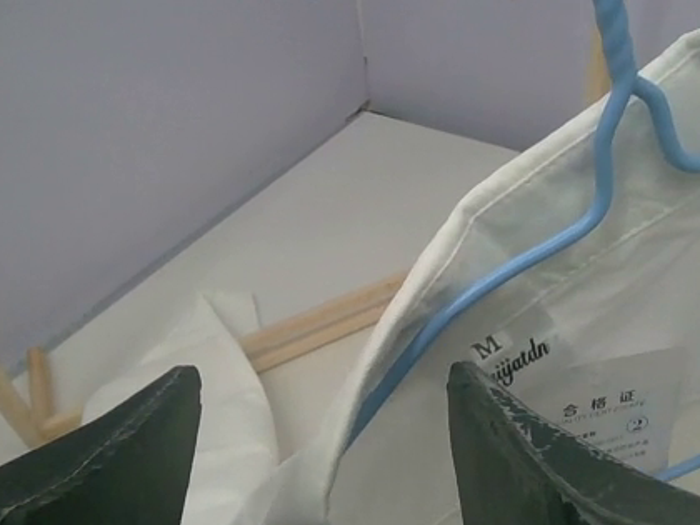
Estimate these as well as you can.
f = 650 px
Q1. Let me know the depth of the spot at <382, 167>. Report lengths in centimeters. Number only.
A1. 89.3

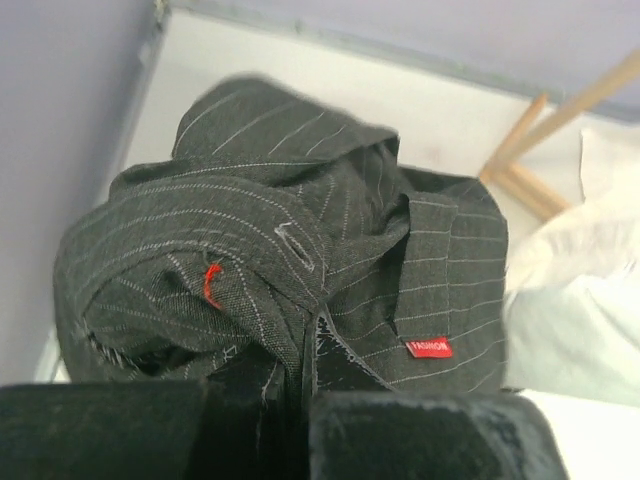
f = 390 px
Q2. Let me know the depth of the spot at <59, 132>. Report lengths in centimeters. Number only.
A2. 40.0

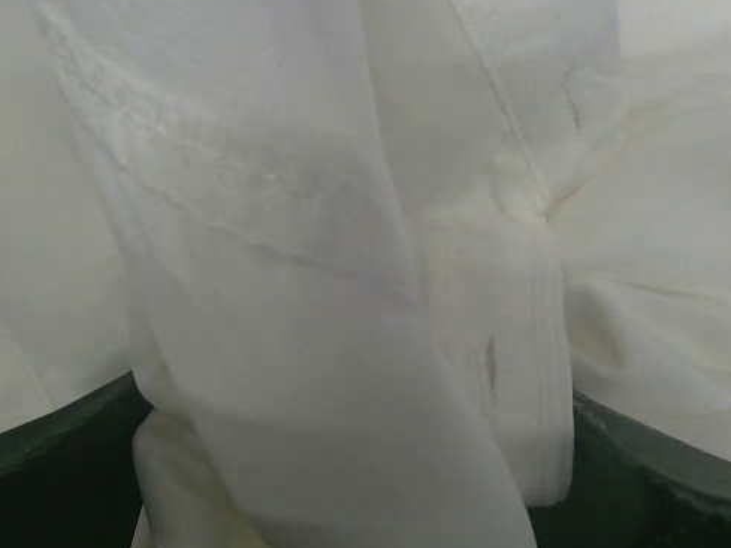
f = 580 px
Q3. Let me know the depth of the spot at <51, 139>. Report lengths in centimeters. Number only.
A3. 13.9

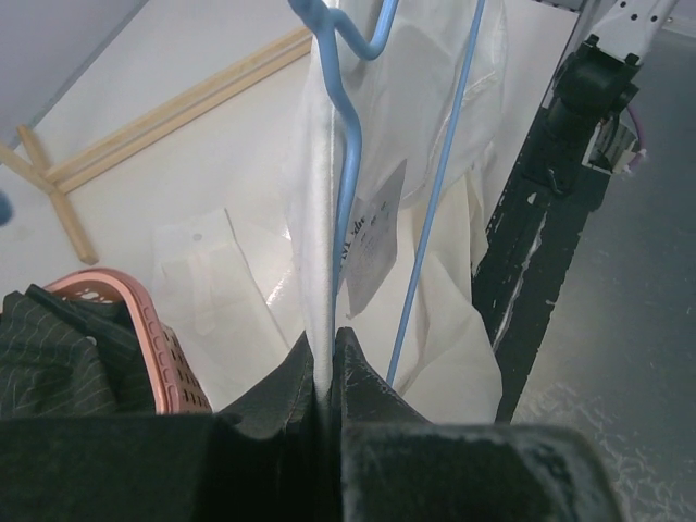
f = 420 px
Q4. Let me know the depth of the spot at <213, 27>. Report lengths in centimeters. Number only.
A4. 72.6

